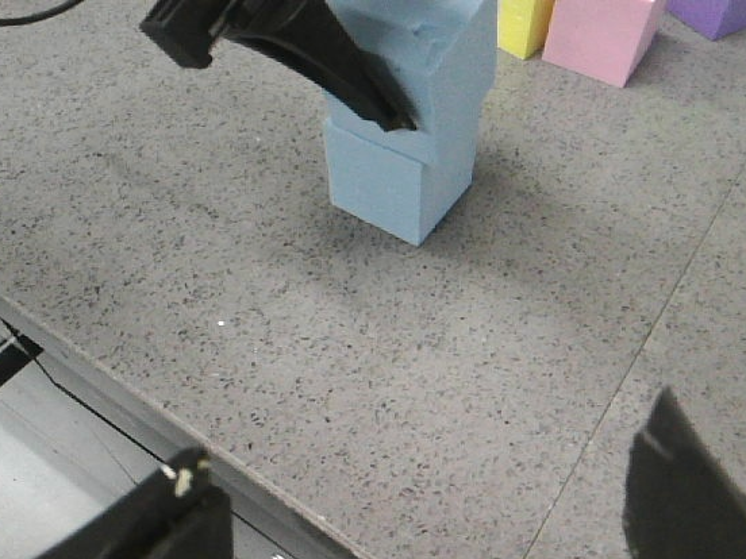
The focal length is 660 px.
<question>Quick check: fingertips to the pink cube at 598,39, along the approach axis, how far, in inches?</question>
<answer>14.6 in forward.</answer>
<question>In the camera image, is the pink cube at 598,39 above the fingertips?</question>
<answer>Yes.</answer>
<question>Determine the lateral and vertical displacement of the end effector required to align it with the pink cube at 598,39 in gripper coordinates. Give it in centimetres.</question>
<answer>Move 11.6 cm to the right and 8.2 cm up.</answer>
